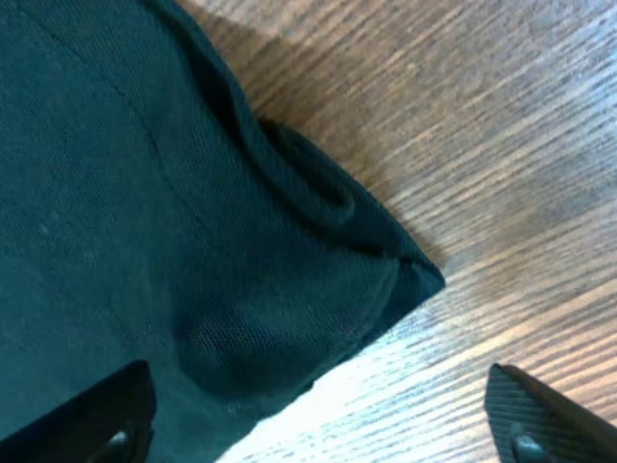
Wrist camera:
To get my fingers lined up with the garment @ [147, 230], which way and how far do I move sideways? Tell me briefly.
=> Something like 1.7 inches to the left.
Quick one: depth of the garment? Answer in a sentence.
=> Its depth is about 3.9 inches.
